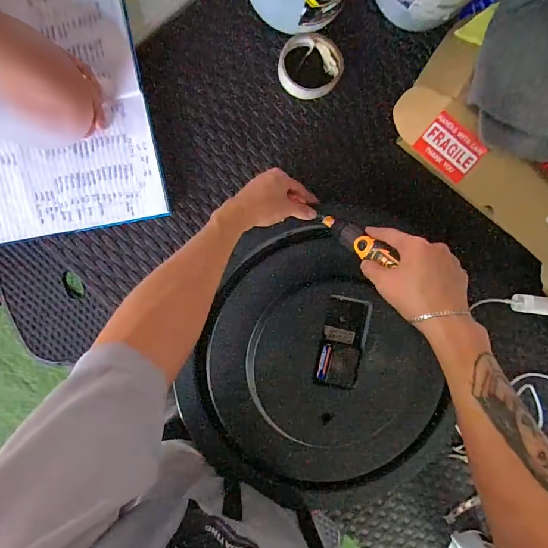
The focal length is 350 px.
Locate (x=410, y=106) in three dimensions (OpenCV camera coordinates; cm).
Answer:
(17.1, -20.8, 43.9)

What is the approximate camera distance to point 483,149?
0.426 metres

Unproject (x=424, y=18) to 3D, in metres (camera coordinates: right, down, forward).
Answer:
(0.205, -0.346, 0.477)

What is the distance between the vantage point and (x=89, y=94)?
1.509 ft

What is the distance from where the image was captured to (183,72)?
1.623 ft

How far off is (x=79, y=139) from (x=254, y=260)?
0.279 metres

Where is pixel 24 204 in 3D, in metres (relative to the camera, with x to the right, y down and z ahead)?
(-0.327, -0.091, 0.461)

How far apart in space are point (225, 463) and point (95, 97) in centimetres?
52.8

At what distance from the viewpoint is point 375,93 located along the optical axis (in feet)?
1.733

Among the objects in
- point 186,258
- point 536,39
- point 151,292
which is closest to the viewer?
point 151,292

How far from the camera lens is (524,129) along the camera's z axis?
1.365 ft

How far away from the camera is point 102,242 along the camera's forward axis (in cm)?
49.6

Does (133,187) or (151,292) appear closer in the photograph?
(151,292)

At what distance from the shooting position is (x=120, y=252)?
503 mm

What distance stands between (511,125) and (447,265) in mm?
213

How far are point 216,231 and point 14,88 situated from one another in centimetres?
34.3

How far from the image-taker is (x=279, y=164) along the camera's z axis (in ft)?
1.713

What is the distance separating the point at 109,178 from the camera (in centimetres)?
47.4

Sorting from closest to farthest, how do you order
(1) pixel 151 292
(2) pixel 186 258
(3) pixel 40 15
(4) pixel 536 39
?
(1) pixel 151 292 → (2) pixel 186 258 → (4) pixel 536 39 → (3) pixel 40 15

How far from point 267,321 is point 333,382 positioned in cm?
12.9

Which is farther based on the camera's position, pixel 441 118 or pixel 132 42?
pixel 132 42

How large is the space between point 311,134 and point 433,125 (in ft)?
0.560

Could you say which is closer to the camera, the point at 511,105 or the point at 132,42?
the point at 511,105
